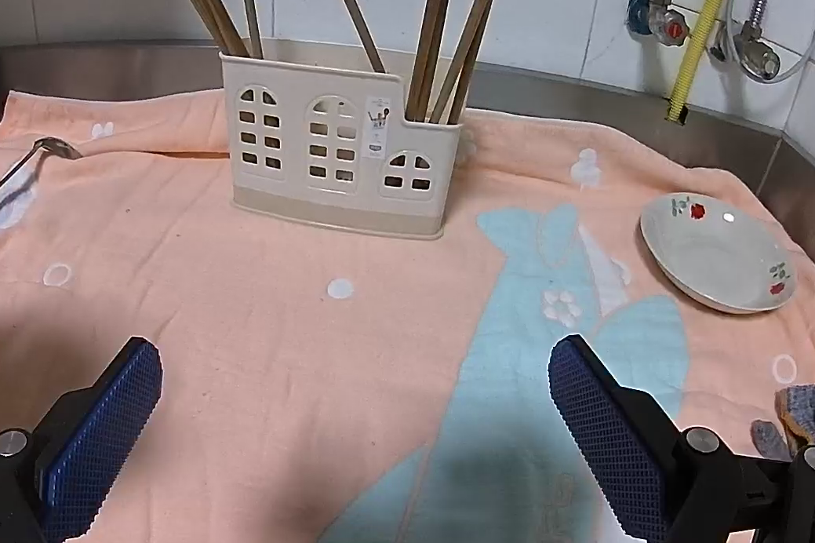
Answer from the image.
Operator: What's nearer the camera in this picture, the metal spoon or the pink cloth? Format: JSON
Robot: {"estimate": "pink cloth"}
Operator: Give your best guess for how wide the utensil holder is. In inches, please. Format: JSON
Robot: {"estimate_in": 7.4}
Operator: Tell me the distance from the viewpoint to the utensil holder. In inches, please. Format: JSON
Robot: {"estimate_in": 14.8}
